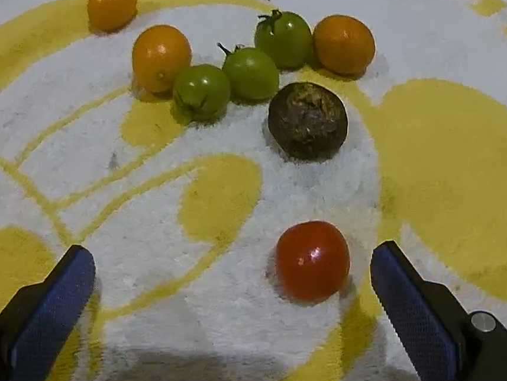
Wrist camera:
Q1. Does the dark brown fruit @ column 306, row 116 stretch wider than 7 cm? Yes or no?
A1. no

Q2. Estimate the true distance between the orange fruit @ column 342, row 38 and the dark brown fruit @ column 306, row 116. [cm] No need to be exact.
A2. 7 cm

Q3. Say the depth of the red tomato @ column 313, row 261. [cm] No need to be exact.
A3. 12 cm

